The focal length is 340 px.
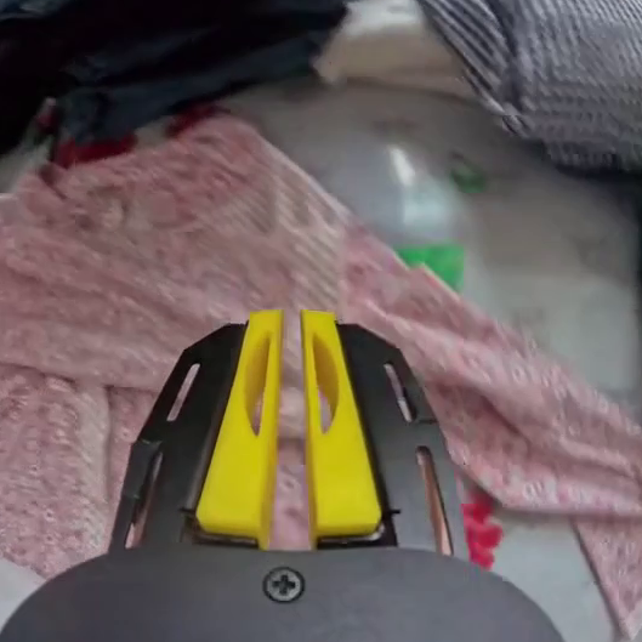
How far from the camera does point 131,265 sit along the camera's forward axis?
1.088 feet

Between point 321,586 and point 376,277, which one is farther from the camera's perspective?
point 376,277

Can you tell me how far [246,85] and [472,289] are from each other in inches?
15.40

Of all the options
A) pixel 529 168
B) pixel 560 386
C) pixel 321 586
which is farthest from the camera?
pixel 529 168

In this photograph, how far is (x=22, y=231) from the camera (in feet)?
1.16

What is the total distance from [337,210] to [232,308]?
13.4 cm

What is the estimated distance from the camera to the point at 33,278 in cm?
33.9

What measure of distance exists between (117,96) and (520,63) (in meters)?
0.49

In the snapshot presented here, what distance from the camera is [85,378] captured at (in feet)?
0.98

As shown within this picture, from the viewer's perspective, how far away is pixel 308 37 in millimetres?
328

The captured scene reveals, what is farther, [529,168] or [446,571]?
[529,168]

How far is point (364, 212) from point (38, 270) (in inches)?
16.28

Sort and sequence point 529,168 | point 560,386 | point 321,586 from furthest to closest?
point 529,168 > point 560,386 > point 321,586

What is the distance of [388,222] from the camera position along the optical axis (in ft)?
1.08

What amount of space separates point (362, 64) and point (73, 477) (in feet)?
1.83

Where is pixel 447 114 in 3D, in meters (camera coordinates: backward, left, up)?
(-0.370, -0.165, 0.254)

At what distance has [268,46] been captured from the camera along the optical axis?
0.34 m

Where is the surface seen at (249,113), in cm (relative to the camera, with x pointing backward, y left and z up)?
(-38.7, 8.6, 27.0)

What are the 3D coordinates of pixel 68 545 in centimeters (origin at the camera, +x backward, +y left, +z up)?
(-24.1, 25.1, -23.6)

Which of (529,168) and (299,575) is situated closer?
(299,575)

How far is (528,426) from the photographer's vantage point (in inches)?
9.88

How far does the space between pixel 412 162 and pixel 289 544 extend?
39.7 centimetres

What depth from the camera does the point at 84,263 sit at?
0.34 meters
